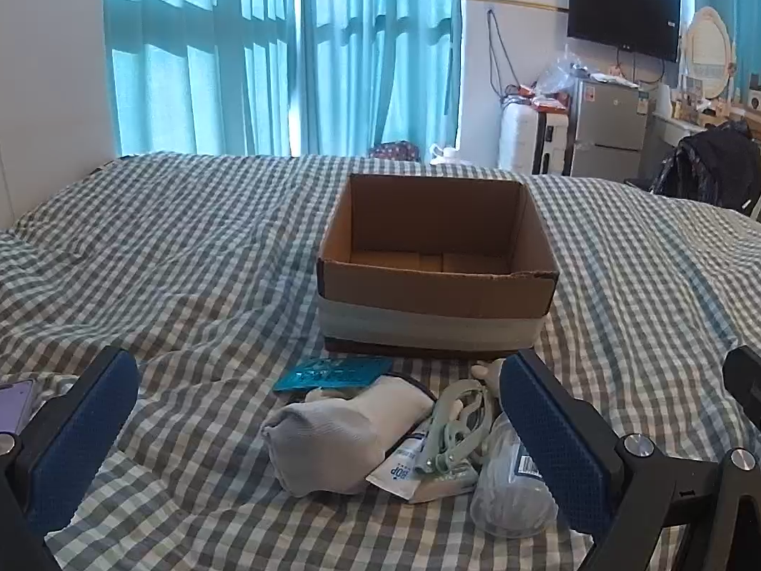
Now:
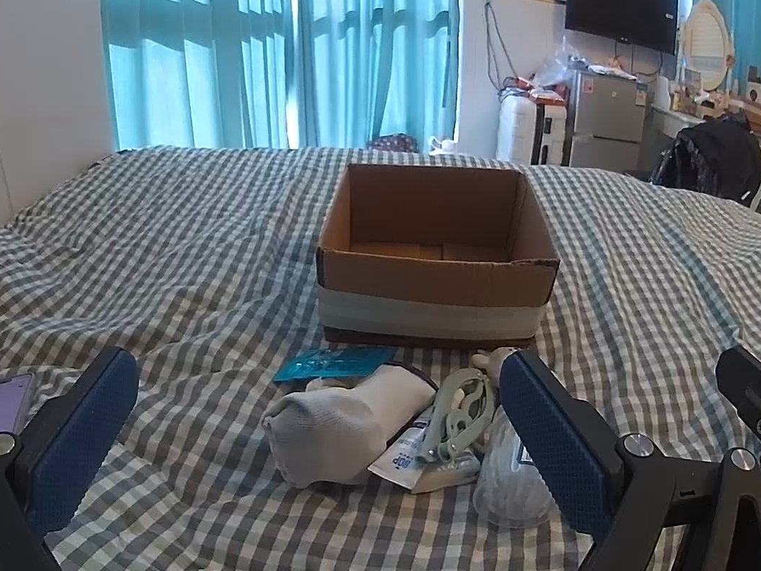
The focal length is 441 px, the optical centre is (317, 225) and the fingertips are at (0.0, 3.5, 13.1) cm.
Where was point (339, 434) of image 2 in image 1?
[337, 444]
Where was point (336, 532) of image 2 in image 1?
[334, 541]
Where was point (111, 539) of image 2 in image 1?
[111, 545]
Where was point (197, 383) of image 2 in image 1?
[198, 391]
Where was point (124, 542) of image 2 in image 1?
[124, 548]
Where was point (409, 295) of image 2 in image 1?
[409, 307]
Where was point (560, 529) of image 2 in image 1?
[556, 540]
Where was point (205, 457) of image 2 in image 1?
[205, 465]
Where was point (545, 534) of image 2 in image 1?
[541, 545]
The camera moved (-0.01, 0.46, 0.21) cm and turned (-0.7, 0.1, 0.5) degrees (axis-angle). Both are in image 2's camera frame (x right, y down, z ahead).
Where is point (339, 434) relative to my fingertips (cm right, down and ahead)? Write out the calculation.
Match in image 1: (337, 444)
Lens distortion: too large to triangulate
Depth ≈ 25.4 cm
Right of the camera ≈ 1.3 cm
Down from the camera ≈ 13.0 cm
Offset = (right, down, depth) - fingertips = (1.3, 13.0, 25.4) - (0.0, 3.5, 13.1) = (1.3, 9.5, 12.3) cm
Between the fingers? no
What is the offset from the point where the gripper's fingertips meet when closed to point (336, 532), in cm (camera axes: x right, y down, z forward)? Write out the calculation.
Match in image 1: (334, 541)
Lens distortion: too large to triangulate
Depth ≈ 22.9 cm
Right of the camera ≈ 1.2 cm
Down from the camera ≈ 19.3 cm
Offset = (right, down, depth) - fingertips = (1.2, 19.3, 22.9) - (0.0, 3.5, 13.1) = (1.2, 15.8, 9.8) cm
Between the fingers? no
